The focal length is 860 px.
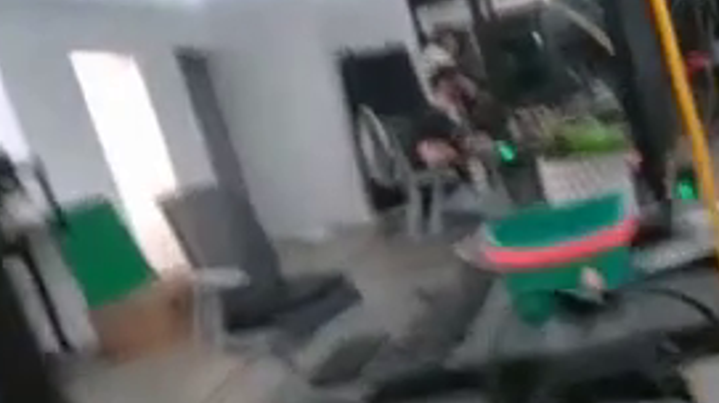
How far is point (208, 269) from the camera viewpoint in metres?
3.665

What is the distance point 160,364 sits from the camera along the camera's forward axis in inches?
205.21

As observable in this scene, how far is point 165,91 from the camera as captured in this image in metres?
5.517

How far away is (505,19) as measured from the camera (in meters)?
5.000

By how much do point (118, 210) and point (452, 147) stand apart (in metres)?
2.111

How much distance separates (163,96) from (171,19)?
45.0cm

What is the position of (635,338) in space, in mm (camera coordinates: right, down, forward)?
(136, 67, 405)

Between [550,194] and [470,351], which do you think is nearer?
[470,351]

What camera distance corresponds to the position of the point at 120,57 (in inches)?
217.07

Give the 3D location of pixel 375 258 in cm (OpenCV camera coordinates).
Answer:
(9.8, 29.7, 443.5)

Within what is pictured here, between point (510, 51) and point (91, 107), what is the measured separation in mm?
2502

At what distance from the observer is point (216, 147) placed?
552.6cm

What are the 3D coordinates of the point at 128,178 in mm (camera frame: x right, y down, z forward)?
(-1356, -114, 5560)

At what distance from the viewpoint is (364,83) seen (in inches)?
204.42

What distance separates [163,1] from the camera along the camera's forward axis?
213.06 inches

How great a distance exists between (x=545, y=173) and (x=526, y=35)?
390.0cm

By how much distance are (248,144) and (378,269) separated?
1595 millimetres

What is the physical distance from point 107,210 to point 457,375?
4725 mm

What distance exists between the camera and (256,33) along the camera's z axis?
534.9 centimetres

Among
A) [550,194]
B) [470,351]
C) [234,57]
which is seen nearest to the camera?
[470,351]

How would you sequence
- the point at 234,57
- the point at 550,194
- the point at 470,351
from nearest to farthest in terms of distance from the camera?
the point at 470,351
the point at 550,194
the point at 234,57
